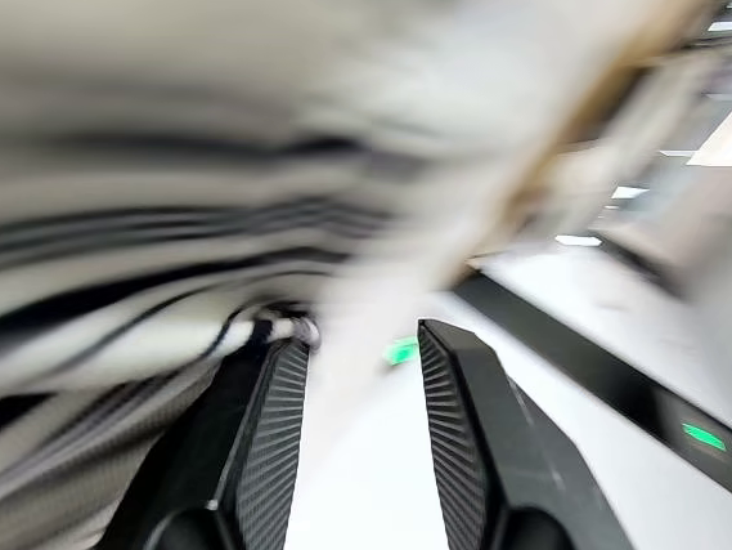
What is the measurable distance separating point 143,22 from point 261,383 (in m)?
0.056

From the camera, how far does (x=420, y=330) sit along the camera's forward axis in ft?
0.277

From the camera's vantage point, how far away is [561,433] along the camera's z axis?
0.057 metres

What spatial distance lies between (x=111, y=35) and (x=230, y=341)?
0.172 feet

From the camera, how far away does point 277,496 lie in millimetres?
69

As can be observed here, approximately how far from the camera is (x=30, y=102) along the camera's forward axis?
2.02 inches

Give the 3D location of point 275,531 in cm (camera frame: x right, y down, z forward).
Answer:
(-1.6, 4.6, 6.7)

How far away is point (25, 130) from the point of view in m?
0.053

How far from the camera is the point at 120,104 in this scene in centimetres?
5.9

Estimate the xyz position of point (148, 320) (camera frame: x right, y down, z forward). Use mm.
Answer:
(-38, 8, 69)

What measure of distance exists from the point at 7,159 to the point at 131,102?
0.059 feet

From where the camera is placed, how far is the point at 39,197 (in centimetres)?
5.8

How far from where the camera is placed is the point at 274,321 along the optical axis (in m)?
0.087

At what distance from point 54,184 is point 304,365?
55mm

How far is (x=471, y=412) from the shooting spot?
0.061 metres

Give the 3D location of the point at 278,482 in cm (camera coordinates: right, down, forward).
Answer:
(-1.6, 3.9, 7.0)

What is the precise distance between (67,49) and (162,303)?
3.7 centimetres
